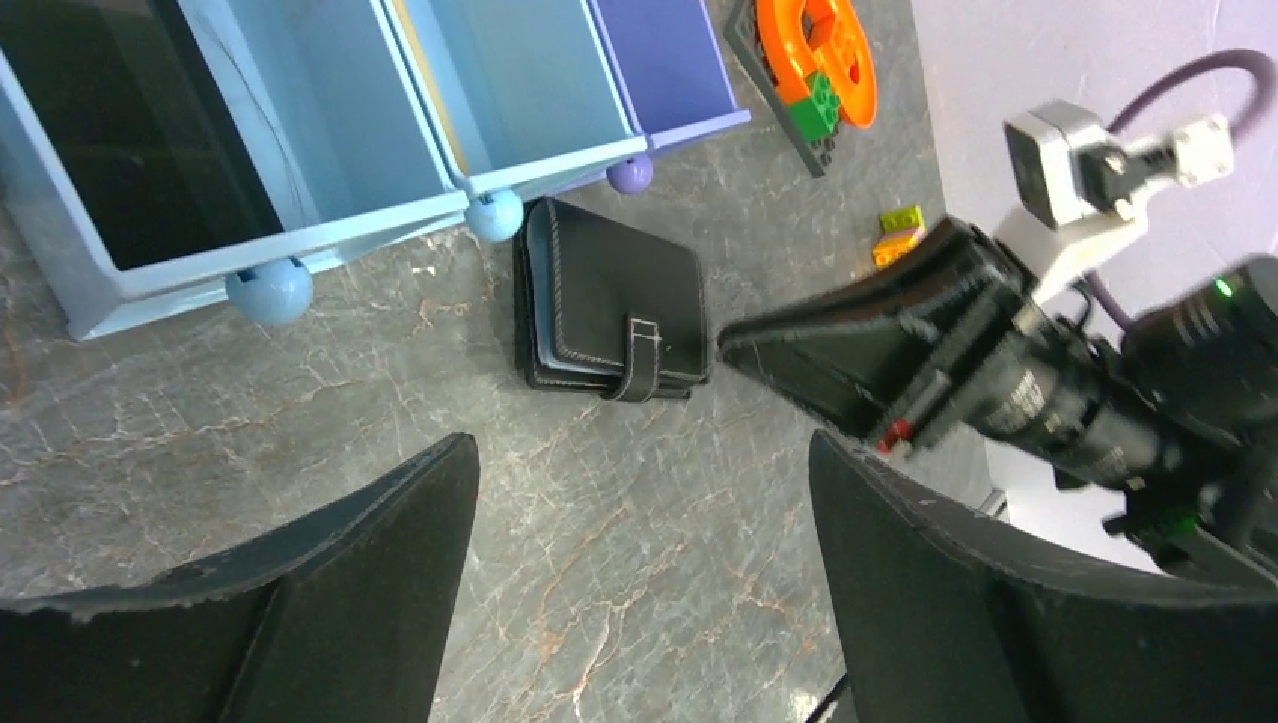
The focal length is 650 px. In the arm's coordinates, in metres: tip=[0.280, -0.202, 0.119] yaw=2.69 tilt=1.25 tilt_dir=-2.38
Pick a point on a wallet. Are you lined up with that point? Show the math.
Wallet: at (609, 292)
Where the gripper would land if lowered vertically: (410, 465)
Gap right in the image ≈ 0.070 m
Gap up in the image ≈ 0.073 m
Image right, in the arm's axes = (cos(yaw), sin(yaw)) = (cos(2.69), sin(2.69)) = (-0.900, 0.436)
Image up, in the arm's axes = (-sin(yaw), cos(yaw)) = (-0.436, -0.900)
Move = gap right × image right + gap up × image up = 0.070 × (-0.900, 0.436) + 0.073 × (-0.436, -0.900) = (-0.095, -0.035) m
Target = tip + move = (0.280, -0.202) + (-0.095, -0.035) = (0.185, -0.237) m
Length of the move = √((-0.095)² + (-0.035)²) = 0.101 m
Lined up (within 0.02 m)? 0.101 ≥ 0.02, so no
